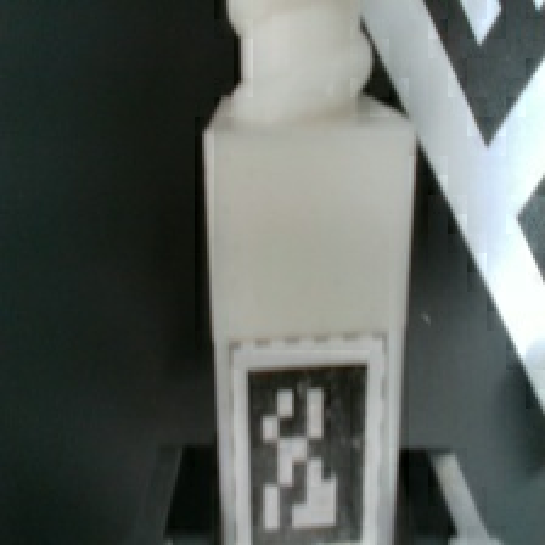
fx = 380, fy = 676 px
distance from point (436,244) to point (371,317) (cm):
4
point (448,169) camera range (cm):
9
camera-to-point (463,210) distance (cm):
9
